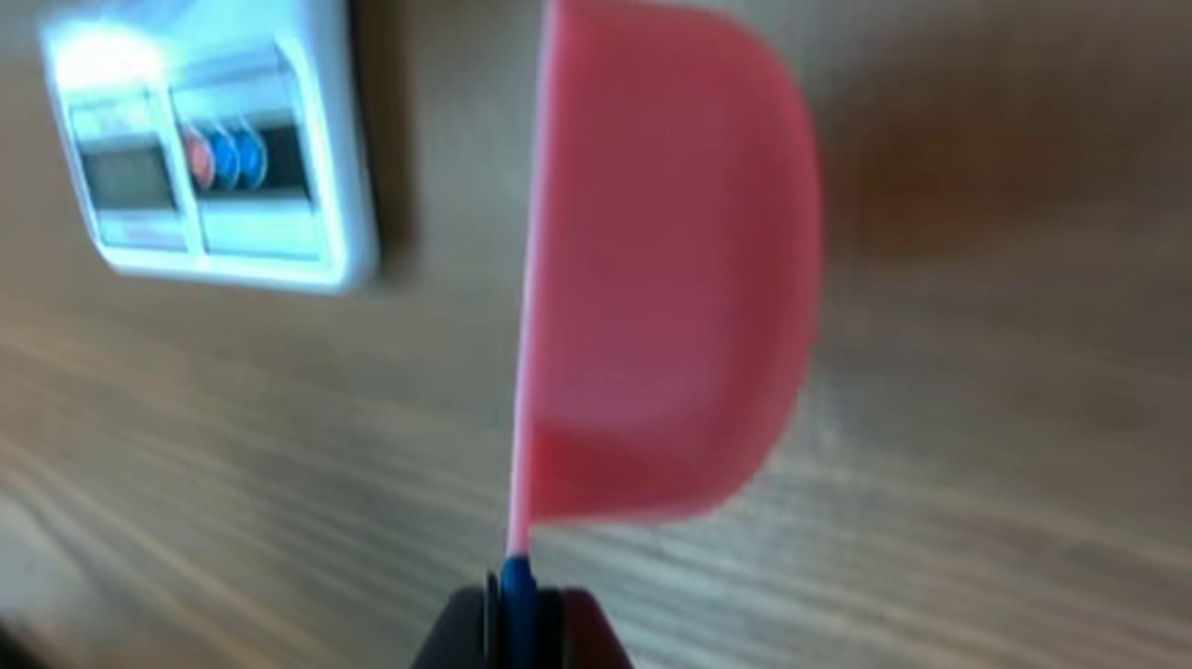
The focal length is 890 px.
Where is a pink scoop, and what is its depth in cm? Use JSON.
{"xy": [673, 265], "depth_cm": 9.6}
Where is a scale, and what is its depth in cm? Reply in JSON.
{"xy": [200, 77], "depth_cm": 25.0}
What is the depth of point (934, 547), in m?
0.160
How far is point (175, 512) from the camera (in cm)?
36.4
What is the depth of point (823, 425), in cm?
17.0
